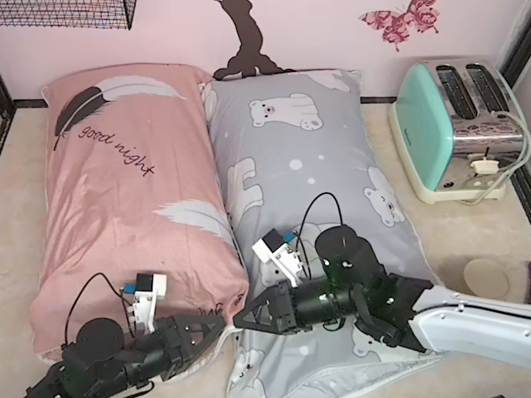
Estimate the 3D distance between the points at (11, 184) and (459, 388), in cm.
92.5
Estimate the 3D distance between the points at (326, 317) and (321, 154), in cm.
31.7
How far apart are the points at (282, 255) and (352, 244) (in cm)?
13.4
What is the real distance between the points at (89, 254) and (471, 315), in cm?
56.2
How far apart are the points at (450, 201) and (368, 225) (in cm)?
28.3
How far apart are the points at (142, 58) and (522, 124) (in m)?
0.796
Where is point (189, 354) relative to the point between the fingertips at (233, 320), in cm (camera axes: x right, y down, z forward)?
-5.9, 2.7, -5.6
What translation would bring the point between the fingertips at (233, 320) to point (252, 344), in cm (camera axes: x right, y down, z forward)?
3.1, 6.2, 6.9
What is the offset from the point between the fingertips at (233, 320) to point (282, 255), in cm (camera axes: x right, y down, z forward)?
7.2, -9.4, 0.3
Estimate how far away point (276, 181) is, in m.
0.900
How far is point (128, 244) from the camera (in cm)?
83.9
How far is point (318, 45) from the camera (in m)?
1.191
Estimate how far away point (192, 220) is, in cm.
86.7
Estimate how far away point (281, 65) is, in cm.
123.3
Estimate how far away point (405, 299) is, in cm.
63.2
